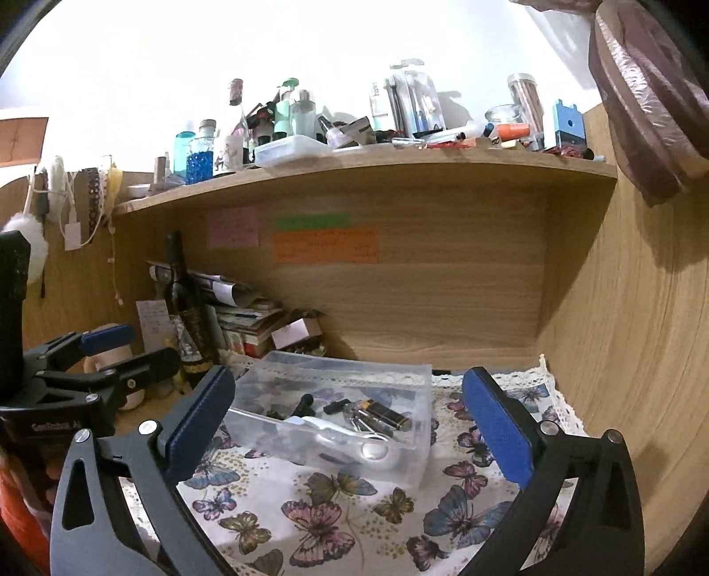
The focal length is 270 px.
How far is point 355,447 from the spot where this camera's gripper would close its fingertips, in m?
0.169

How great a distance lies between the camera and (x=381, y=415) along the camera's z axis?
14.08 inches

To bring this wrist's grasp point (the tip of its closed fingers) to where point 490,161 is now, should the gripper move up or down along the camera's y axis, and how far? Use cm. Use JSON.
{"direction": "up", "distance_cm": 16.1}

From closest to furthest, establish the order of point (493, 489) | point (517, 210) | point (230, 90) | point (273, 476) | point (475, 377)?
point (475, 377) < point (493, 489) < point (273, 476) < point (230, 90) < point (517, 210)

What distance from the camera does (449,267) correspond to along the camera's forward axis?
0.452 metres

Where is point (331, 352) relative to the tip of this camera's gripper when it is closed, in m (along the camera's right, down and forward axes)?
(-0.034, 0.083, 0.421)

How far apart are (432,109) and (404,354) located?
44.7 cm

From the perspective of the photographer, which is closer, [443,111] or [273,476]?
[273,476]

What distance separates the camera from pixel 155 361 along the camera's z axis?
122 mm

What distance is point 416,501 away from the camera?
22.1 centimetres

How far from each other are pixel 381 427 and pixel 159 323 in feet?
1.499

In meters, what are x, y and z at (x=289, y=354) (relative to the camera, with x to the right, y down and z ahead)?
(-0.092, 0.096, 0.423)

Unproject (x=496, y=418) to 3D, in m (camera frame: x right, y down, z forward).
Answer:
(0.052, 0.044, 0.078)

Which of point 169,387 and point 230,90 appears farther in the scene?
point 169,387

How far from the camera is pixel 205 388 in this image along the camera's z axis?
87 mm

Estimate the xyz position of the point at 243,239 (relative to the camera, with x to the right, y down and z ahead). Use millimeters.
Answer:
(-218, -114, 535)

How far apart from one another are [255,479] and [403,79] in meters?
0.611

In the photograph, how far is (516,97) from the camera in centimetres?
29.1

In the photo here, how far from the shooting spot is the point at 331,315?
1.744ft

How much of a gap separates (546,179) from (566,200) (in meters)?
0.093

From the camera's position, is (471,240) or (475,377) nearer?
(475,377)

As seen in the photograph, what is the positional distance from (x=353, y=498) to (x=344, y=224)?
42.2 cm

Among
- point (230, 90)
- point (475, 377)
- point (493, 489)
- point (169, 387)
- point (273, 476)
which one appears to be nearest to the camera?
point (475, 377)

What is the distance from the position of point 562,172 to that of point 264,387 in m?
0.531

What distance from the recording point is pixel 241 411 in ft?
0.926

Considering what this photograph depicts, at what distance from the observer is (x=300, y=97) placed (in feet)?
1.086

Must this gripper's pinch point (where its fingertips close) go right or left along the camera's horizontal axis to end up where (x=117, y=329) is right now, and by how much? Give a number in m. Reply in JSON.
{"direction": "left", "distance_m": 0.199}
